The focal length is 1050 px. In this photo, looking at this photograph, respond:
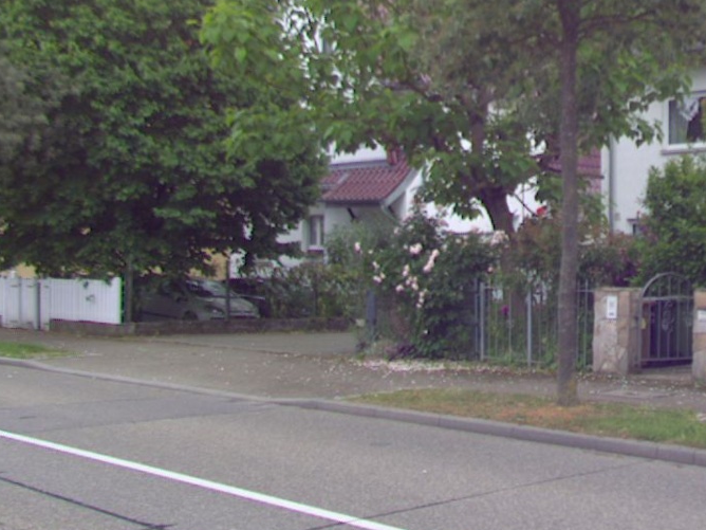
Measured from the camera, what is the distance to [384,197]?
28579 mm

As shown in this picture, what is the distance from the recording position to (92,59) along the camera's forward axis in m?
22.2

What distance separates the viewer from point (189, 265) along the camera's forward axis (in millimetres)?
24203

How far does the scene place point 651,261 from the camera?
14.8 metres

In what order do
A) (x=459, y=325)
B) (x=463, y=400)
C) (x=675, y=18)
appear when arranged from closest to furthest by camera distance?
(x=675, y=18), (x=463, y=400), (x=459, y=325)

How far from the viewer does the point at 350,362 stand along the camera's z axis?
16.1 meters

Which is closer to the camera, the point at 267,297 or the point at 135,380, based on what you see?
the point at 135,380

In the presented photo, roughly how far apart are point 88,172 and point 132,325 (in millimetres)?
3184

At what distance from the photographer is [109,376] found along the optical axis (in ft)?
51.9

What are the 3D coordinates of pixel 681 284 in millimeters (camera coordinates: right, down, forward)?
(4599, 265, 14322)

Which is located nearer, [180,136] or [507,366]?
[507,366]

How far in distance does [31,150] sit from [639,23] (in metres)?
14.1

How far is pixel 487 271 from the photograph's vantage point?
49.1 ft

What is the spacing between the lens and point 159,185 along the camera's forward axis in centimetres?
2662

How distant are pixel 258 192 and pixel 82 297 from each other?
4194 mm

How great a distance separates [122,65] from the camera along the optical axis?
22504 mm

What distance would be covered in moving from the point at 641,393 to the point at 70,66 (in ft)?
47.9

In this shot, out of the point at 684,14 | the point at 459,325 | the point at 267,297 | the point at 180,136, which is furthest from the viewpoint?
the point at 267,297

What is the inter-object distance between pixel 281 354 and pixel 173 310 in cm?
876

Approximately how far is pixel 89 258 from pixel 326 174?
18.6ft

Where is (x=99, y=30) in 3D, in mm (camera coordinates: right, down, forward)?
(-4840, -4517, 22245)

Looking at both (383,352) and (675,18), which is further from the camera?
(383,352)

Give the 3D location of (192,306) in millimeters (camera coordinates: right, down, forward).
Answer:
(-3563, 916, 25863)
